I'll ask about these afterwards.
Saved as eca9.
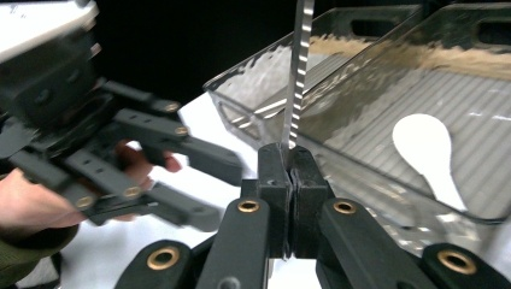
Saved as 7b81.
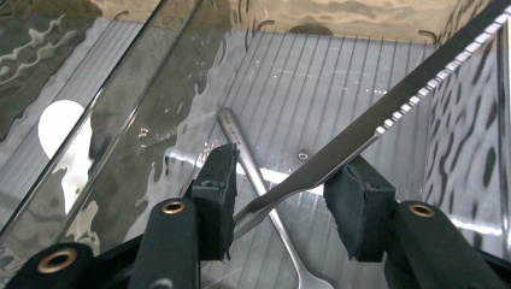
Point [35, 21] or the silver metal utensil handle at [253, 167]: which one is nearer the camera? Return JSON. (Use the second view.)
{"estimate": "silver metal utensil handle at [253, 167]"}

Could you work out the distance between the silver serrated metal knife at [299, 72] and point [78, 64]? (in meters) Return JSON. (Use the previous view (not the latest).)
{"estimate_m": 0.148}

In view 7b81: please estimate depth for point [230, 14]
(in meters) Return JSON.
{"estimate_m": 0.204}

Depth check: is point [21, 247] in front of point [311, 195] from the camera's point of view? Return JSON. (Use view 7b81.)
{"estimate": true}

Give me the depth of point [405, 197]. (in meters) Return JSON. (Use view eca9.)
{"estimate_m": 0.155}

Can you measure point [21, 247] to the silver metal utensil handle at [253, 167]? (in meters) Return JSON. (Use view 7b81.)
{"estimate_m": 0.127}

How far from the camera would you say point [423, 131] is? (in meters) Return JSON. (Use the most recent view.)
{"estimate_m": 0.172}

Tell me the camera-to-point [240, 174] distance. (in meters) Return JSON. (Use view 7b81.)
{"estimate_m": 0.185}

